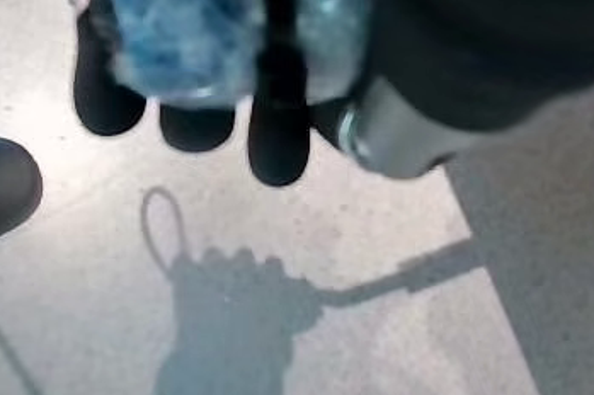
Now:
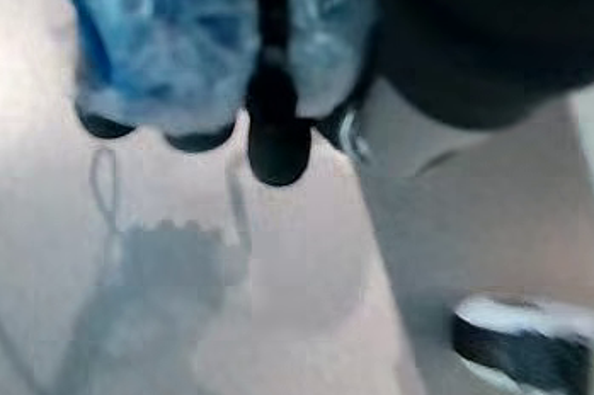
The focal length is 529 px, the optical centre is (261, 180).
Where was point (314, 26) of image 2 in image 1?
moved
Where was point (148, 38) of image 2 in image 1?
moved
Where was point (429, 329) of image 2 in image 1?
out of view
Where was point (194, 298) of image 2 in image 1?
out of view
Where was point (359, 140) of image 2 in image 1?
on the gripper
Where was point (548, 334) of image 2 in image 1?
out of view
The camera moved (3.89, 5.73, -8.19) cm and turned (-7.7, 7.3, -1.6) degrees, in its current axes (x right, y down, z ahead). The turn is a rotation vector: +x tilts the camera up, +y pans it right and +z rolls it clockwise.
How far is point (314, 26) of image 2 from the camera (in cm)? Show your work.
In image 1: it moved, so can't triangulate
Estimated depth ≈ 8.9 cm
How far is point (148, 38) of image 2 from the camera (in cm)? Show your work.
In image 1: it moved, so can't triangulate
Estimated depth ≈ 8.2 cm
